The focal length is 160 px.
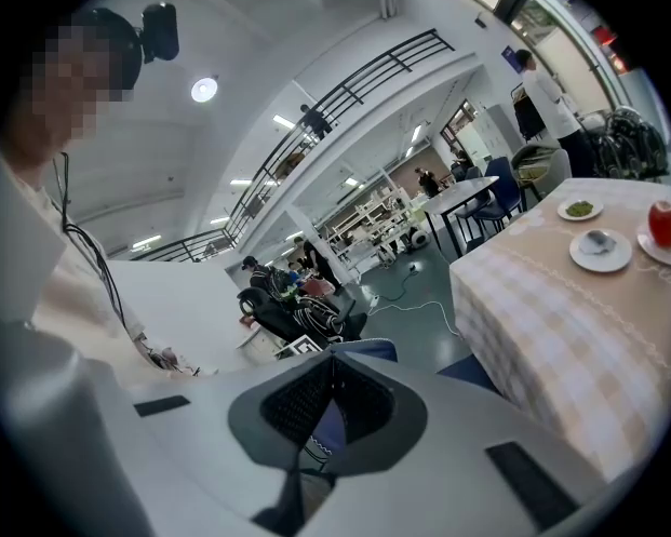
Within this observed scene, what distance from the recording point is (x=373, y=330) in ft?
5.67

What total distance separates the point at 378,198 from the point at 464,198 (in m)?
2.36

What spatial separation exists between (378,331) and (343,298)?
1.59 metres

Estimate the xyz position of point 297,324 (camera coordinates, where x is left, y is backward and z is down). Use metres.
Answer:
(0.218, -0.900, 0.324)

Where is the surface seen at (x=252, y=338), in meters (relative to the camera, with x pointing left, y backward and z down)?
(1.103, -1.926, 0.929)

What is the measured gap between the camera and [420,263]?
2322 mm

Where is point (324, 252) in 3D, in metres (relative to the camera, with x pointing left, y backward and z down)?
(0.246, -3.678, -0.367)

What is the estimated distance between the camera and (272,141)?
3779mm

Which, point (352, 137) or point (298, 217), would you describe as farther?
point (298, 217)

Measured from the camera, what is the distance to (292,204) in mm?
3572

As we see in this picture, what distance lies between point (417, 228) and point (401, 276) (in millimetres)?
1140

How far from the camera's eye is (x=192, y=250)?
11.001ft

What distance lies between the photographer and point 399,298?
1924 millimetres

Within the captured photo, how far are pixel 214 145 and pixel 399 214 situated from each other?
4.76 meters

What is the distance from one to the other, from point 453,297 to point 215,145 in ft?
17.48

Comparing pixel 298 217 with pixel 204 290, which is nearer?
pixel 204 290

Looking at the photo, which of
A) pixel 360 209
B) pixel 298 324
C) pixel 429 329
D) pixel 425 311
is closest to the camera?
pixel 298 324

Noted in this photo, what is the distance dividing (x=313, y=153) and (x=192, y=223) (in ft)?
16.30

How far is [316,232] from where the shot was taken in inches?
142.88

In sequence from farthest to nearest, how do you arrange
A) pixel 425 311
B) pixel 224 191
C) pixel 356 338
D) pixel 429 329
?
pixel 224 191
pixel 425 311
pixel 429 329
pixel 356 338

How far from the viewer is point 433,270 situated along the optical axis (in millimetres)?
1904

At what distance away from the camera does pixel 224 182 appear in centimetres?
413.7

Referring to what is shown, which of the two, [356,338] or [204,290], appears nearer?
[356,338]
